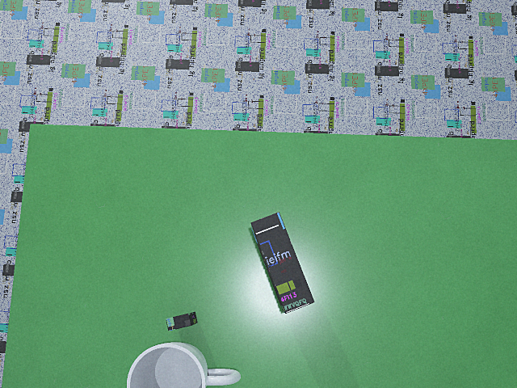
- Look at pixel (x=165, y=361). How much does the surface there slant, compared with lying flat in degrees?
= 0
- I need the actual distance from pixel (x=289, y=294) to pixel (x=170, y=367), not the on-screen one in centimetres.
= 18.8
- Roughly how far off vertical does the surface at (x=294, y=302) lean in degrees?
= 90
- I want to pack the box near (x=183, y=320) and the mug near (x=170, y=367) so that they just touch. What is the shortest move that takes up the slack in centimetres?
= 1.3
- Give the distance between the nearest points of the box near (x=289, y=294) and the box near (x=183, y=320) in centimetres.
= 10.4
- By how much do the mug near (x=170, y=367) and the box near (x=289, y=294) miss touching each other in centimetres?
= 8.6
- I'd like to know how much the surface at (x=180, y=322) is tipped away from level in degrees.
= 0
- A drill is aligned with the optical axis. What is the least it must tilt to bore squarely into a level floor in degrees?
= 10
